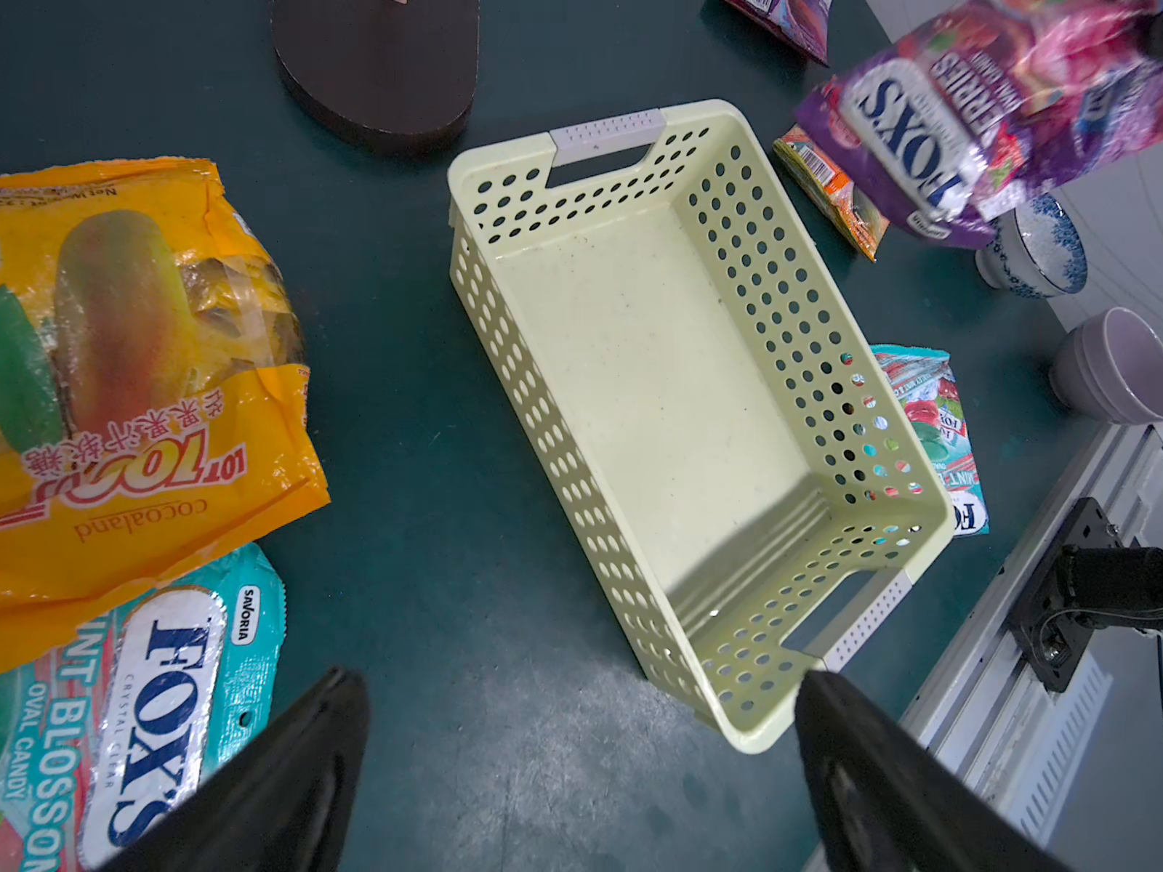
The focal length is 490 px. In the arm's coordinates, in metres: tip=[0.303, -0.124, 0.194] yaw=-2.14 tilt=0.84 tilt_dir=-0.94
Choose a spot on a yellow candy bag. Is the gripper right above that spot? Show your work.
Yellow candy bag: pixel (104, 449)
Where the gripper would land: (455, 624)
Gap right in the picture ≈ -0.144 m
Gap up in the picture ≈ 0.067 m
Picture right, in the arm's axes = (cos(yaw), sin(yaw)) = (cos(-2.14), sin(-2.14)) = (-0.539, -0.842)
Picture up, in the arm's axes = (-sin(yaw), cos(yaw)) = (0.842, -0.539)
Move = gap right × picture right + gap up × picture up = -0.144 × (-0.539, -0.842) + 0.067 × (0.842, -0.539) = (0.134, 0.085) m
Goal = tip + move = (0.303, -0.124) + (0.134, 0.085) = (0.437, -0.039) m
Length of the move = √(0.134² + 0.085²) = 0.159 m
Lined up (within 0.02 m)? 0.159 ≥ 0.02, so no
